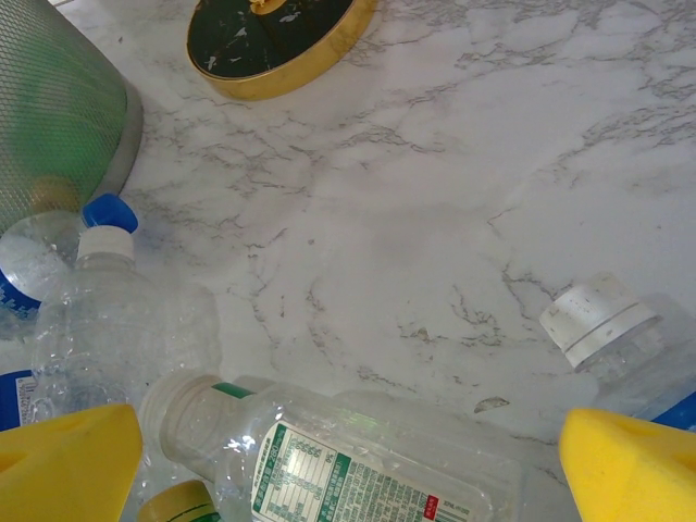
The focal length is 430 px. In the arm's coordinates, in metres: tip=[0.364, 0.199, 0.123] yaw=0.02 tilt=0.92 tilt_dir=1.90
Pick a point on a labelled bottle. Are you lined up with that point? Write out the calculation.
Labelled bottle: pixel (359, 468)
Where the gripper would land if lowered straight down: (409, 439)
Gap right in the picture ≈ -0.016 m
Gap up in the picture ≈ -0.008 m
Picture right, in the arm's axes = (cos(yaw), sin(yaw)) = (cos(0.02), sin(0.02)) = (1.000, 0.020)
Picture up, in the arm's axes = (-sin(yaw), cos(yaw)) = (-0.020, 1.000)
Move = gap right × picture right + gap up × picture up = -0.016 × (1.000, 0.020) + (-0.008) × (-0.020, 1.000) = (-0.016, -0.008) m
New position = tip + move = (0.364, 0.199) + (-0.016, -0.008) = (0.348, 0.191) m
Length of the move = √((-0.016)² + (-0.008)²) = 0.018 m
Lined up (within 0.02 m)? 0.018 < 0.02, so yes
